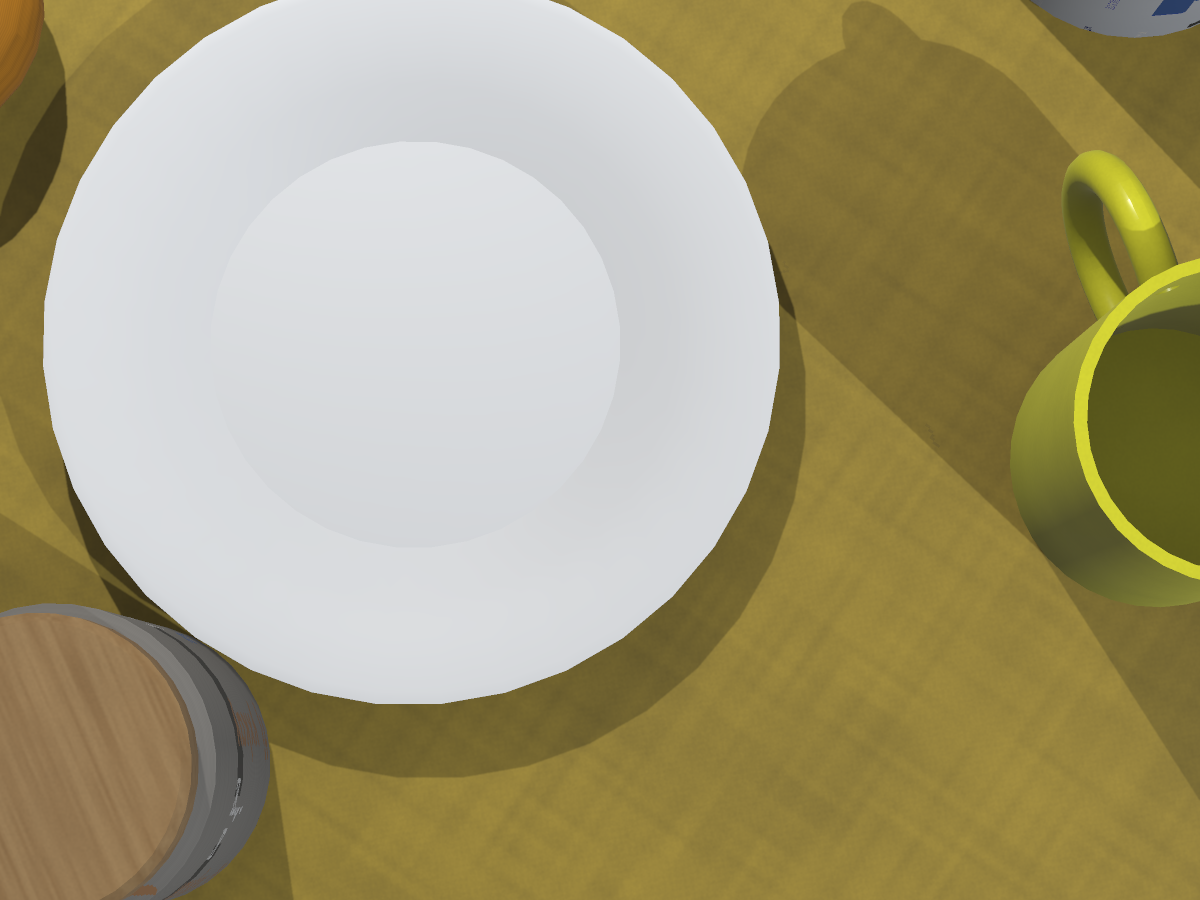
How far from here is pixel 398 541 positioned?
0.751 metres

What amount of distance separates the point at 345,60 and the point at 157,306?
7.9 cm

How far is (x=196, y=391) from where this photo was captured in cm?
75.2

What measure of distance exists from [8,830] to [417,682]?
0.466ft

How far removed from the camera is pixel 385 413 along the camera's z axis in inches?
29.68

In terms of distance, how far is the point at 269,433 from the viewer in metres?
0.753

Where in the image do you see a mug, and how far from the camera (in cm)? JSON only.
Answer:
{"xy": [1122, 407], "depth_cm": 75.4}

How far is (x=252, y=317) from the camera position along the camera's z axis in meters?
0.756

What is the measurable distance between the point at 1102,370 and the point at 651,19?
0.148 meters

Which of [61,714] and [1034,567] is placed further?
[1034,567]

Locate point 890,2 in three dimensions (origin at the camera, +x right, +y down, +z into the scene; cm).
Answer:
(7.6, -11.7, 76.9)

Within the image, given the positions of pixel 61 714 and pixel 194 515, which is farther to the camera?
pixel 194 515

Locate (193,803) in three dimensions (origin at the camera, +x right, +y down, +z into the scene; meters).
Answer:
(-0.087, 0.075, 0.629)

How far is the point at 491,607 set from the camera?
2.432ft

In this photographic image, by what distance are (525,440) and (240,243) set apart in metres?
0.089

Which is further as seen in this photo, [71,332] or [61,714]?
[71,332]

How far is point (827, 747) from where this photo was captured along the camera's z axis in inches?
29.52

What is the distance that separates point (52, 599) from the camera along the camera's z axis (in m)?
0.753
